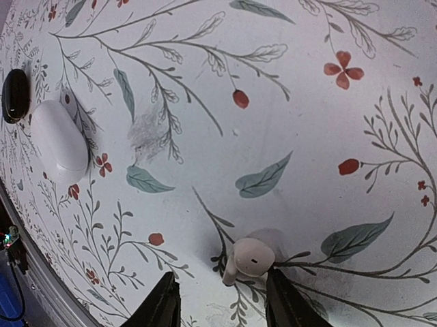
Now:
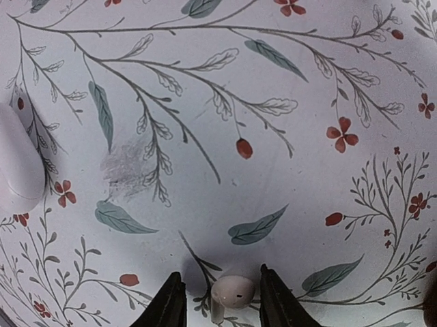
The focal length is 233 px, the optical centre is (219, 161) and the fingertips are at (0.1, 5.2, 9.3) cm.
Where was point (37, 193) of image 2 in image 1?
[81, 166]
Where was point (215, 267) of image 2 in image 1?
[227, 223]
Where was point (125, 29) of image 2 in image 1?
[135, 21]
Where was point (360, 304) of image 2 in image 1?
[396, 279]
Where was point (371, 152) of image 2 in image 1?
[383, 85]
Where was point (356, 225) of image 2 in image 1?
[379, 175]
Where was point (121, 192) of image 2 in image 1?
[144, 156]
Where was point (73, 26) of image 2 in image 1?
[97, 29]
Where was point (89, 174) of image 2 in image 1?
[119, 144]
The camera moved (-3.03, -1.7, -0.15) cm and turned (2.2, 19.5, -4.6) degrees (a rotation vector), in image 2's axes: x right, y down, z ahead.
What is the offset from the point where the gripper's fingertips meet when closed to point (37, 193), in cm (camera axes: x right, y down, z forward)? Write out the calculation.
In image 1: (81, 166)
Lens distortion: too large to triangulate
Depth ≈ 9.0 cm
Right of the camera ≈ -8.9 cm
Down from the camera ≈ 1.5 cm
Offset = (right, down, depth) - fingertips = (-8.9, 1.5, 9.0) - (0.1, 5.2, 9.3) = (-9.0, -3.7, -0.3) cm
Between the fingers? no
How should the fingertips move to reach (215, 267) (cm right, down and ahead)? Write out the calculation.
In image 1: (227, 223)
Lens distortion: small
Without the rotation = (227, 223) rotated by (-2.2, -19.5, 4.6) degrees = (139, 233)
Shift in x = 139 - 215 = -76 px
Pixels from centre = 139 - 219 = -80 px
Depth = (focal length × move right - pixels from centre × move ahead) / shift = (233 × (-3.03) - (-80) × (-0.15)) / (-76) = (-705.99 - 12) / (-76) = -717.99 / (-76) = 9.4 cm
Right of the camera ≈ -0.2 cm
Down from the camera ≈ 4.6 cm
Offset = (right, down, depth) - fingertips = (-0.2, 4.6, 9.4) - (0.1, 5.2, 9.3) = (-0.3, -0.6, 0.1) cm
Between the fingers? yes
